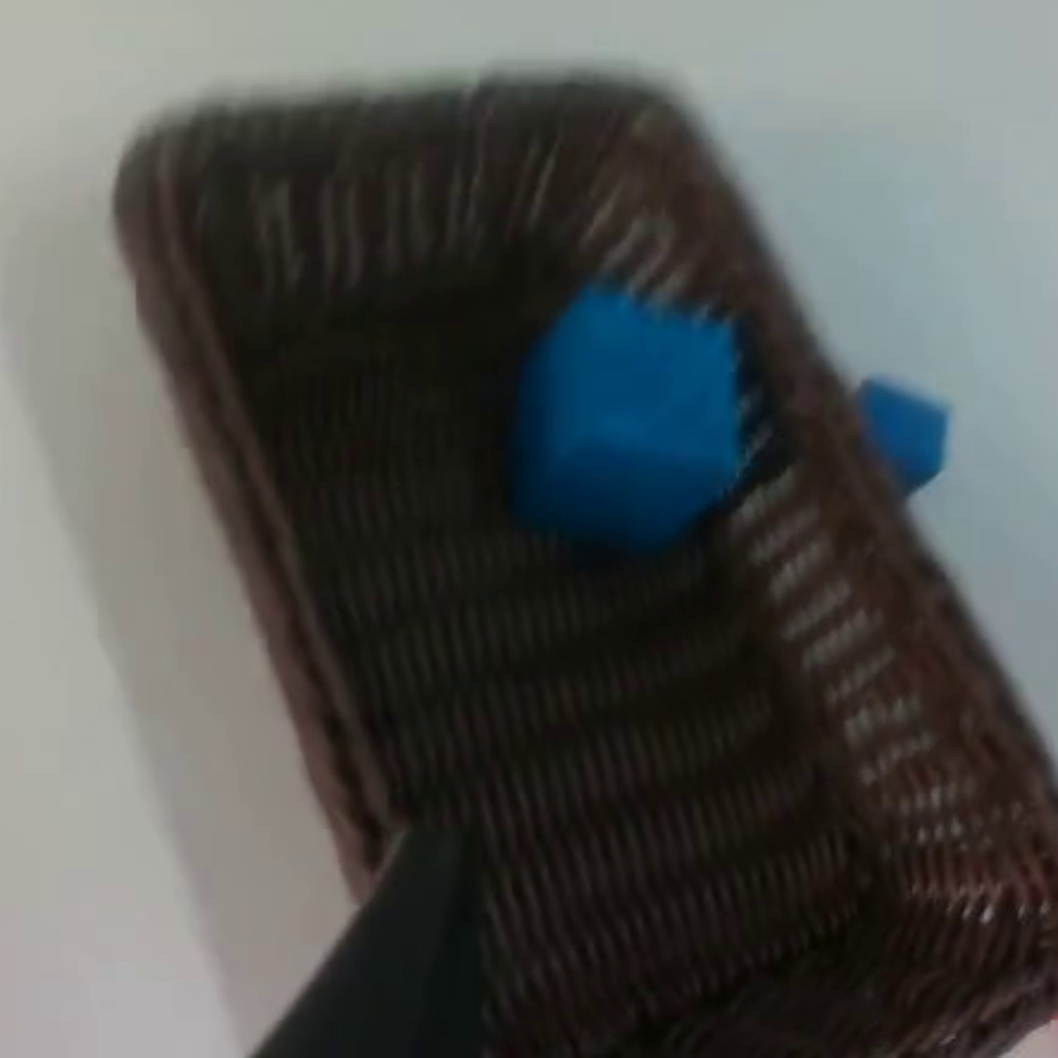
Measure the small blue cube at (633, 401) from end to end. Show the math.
Physical size ≈ 7.2 cm
Edges: (598, 544), (657, 309)
Size in the image = sqrt((657 - 598)^2 + (544 - 309)^2) = 242 px
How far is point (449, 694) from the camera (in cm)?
40.5
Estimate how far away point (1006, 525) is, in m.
0.52
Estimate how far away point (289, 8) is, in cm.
51.3
